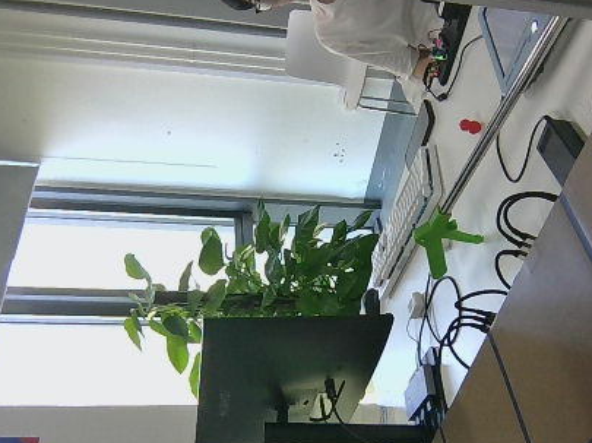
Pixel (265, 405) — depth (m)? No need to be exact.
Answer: 1.25 meters.
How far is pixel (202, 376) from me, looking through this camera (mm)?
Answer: 1157 millimeters.
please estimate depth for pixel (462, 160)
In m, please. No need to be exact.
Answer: 1.20 meters.
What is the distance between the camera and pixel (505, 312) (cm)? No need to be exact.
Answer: 85 centimeters.
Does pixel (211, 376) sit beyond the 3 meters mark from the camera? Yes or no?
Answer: No.
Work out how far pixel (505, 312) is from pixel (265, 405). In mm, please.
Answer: 565 millimeters.
